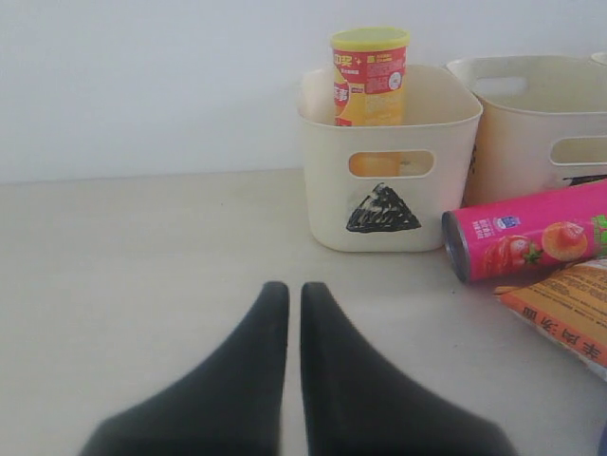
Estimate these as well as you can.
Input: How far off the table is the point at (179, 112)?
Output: 9.4 centimeters.
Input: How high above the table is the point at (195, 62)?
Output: 15.9 centimeters.
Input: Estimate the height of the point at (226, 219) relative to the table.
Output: 0.0 centimeters.
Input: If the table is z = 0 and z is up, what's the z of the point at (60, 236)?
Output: 0.0 centimeters.
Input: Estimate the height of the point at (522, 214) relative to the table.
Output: 8.1 centimeters.
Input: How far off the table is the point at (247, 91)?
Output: 11.8 centimeters.
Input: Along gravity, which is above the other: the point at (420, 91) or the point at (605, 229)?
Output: The point at (420, 91).
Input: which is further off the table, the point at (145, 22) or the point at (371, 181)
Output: The point at (145, 22).
